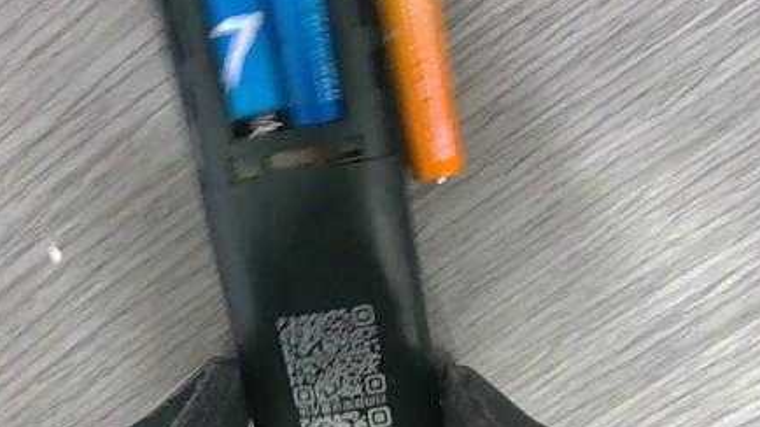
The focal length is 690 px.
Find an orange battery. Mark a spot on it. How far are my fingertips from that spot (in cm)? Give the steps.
Where the fingertips would meet: at (343, 384), depth ≈ 14.9 cm
Orange battery: at (419, 60), depth ≈ 12.3 cm
Forward = object depth - fingertip depth = 12.3 - 14.9 = -2.6 cm
Right of the fingertips ≈ 1.4 cm
Down from the fingertips ≈ -6.1 cm
Straight-line distance = sqrt(forward^2 + right^2 + down^2) = sqrt((-2.6)^2 + 1.4^2 + (-6.1)^2) = 6.8 cm
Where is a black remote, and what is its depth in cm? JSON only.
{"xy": [324, 315], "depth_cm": 13.0}
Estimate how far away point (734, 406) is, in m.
0.154
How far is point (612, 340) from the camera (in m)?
0.150
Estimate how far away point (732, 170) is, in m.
0.140
